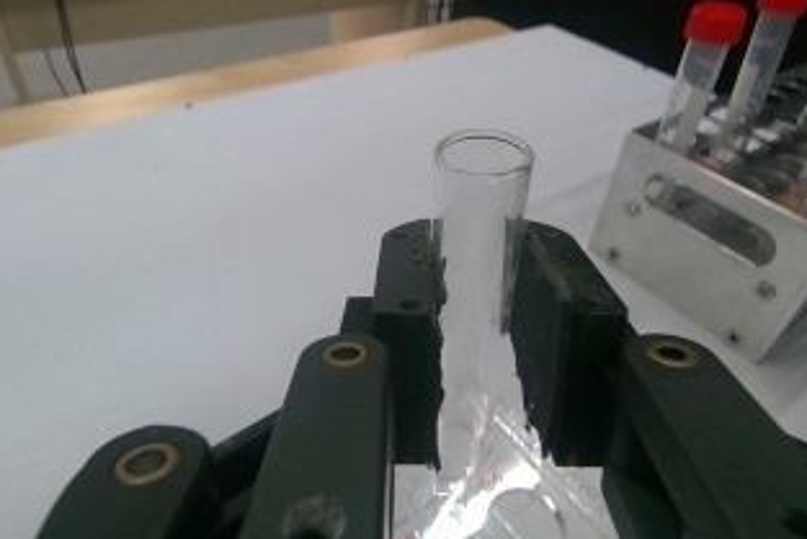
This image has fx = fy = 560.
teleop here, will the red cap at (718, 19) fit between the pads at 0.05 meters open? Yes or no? Yes
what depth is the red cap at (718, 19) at 22 centimeters from the camera.
